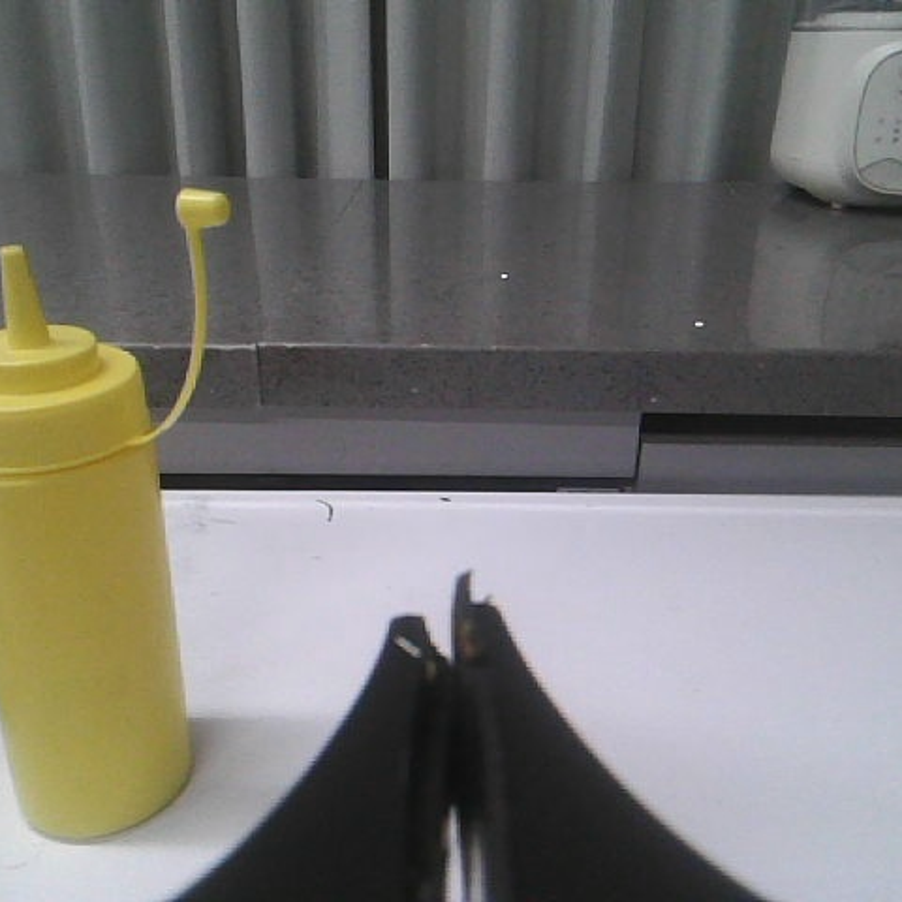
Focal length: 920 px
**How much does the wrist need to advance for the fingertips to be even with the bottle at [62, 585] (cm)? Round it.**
About 15 centimetres

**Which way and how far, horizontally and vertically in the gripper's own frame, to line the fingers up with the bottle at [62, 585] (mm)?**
116 millimetres to the left; 73 millimetres down

